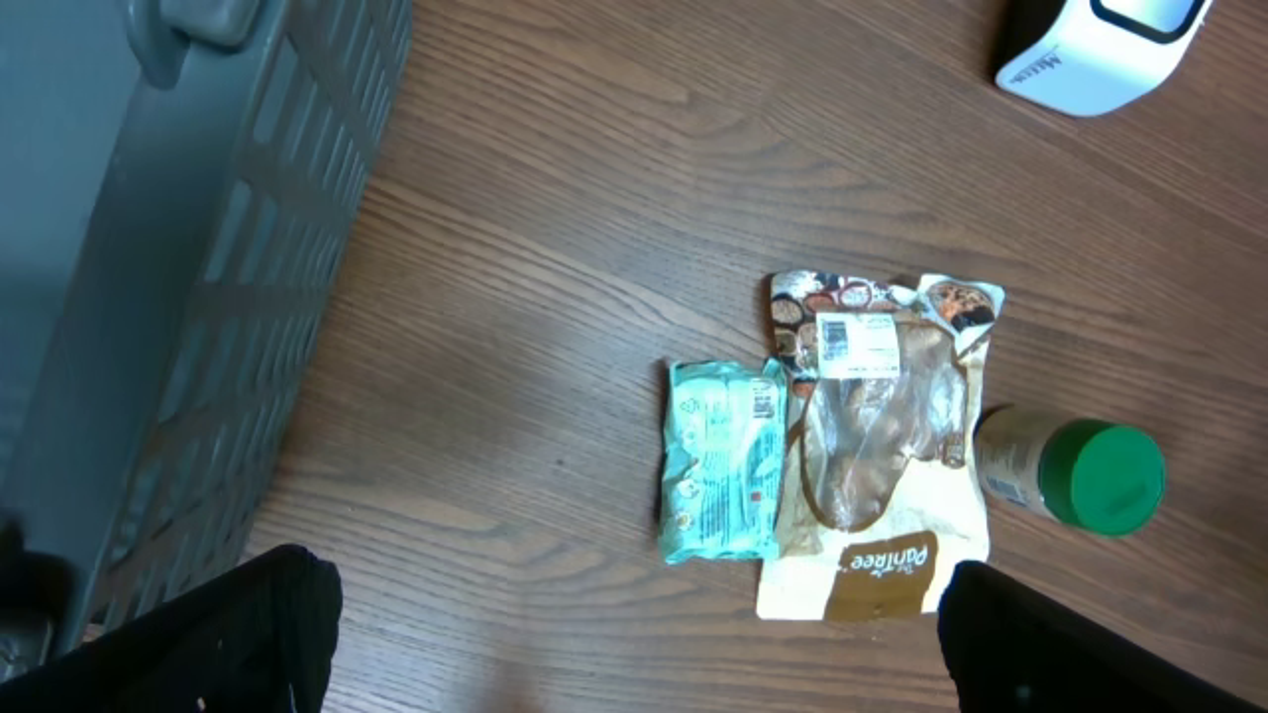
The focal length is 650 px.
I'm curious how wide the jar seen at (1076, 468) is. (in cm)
6.1 centimetres

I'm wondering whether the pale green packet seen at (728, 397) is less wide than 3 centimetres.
no

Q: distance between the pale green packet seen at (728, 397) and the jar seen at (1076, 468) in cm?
20.1 centimetres

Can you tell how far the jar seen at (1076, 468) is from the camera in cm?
36.3 centimetres

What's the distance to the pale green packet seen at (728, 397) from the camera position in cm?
38.2 centimetres

